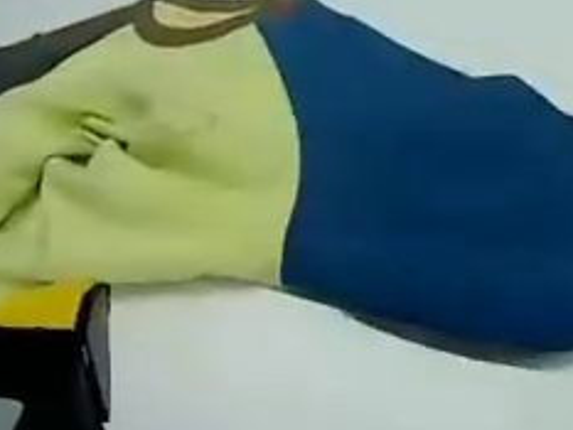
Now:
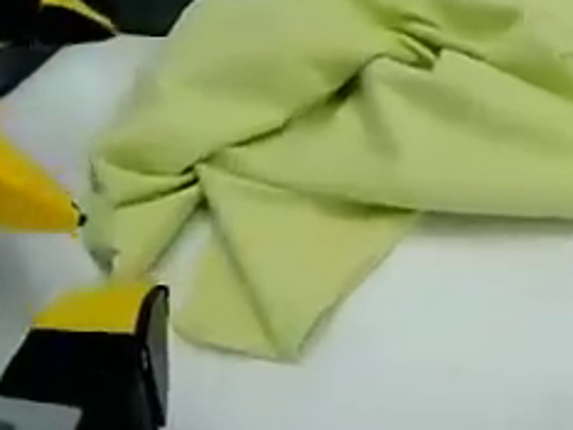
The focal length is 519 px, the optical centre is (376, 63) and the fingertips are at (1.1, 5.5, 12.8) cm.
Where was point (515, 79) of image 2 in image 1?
[139, 164]
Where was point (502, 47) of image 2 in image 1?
[142, 133]
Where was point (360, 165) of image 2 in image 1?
[31, 254]
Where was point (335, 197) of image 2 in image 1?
[22, 278]
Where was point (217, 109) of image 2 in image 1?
out of view
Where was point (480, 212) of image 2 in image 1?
[106, 282]
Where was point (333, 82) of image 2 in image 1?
[31, 180]
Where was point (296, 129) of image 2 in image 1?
[8, 224]
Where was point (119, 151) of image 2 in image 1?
out of view
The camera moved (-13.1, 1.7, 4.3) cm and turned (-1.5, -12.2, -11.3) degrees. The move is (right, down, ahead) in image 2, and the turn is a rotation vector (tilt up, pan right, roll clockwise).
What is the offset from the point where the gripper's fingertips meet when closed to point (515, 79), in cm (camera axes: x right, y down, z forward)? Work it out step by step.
Match in image 1: (139, 164)
Lens distortion: too large to triangulate
Depth by eye: about 21.3 cm
Right of the camera = (x - centre x) * depth / focal length = (515 - 376) * 21.3 / 519 = 5.7 cm
Down from the camera = (y - centre y) * depth / focal length = (79 - 63) * 21.3 / 519 = 0.7 cm
Offset = (right, down, depth) - fingertips = (5.7, 0.7, 21.3) - (1.1, 5.5, 12.8) = (4.6, -4.8, 8.5) cm
If I closed now, would that point be between the fingertips? no
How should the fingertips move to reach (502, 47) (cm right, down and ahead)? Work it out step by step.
Match in image 1: (142, 133)
Lens distortion: too large to triangulate
Depth by eye: about 22.9 cm
Right of the camera = (x - centre x) * depth / focal length = (502 - 376) * 22.9 / 519 = 5.6 cm
Down from the camera = (y - centre y) * depth / focal length = (47 - 63) * 22.9 / 519 = -0.7 cm
Offset = (right, down, depth) - fingertips = (5.6, -0.7, 22.9) - (1.1, 5.5, 12.8) = (4.5, -6.2, 10.1) cm
If I closed now, would that point be between the fingertips? no
